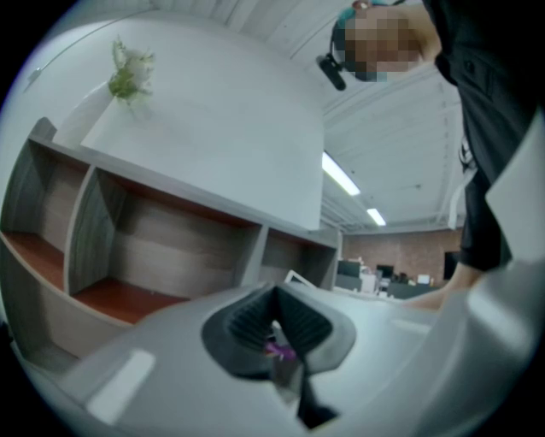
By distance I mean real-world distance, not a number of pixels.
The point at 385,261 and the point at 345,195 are 2943 mm apart.
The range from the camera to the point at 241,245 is 302 mm.
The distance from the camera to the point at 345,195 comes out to 2885 mm.
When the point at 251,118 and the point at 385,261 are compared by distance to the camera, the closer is the point at 251,118.
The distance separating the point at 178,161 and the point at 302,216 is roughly 433 mm.
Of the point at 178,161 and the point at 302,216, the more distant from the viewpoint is the point at 302,216.
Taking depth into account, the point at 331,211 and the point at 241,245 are 3987 mm apart.
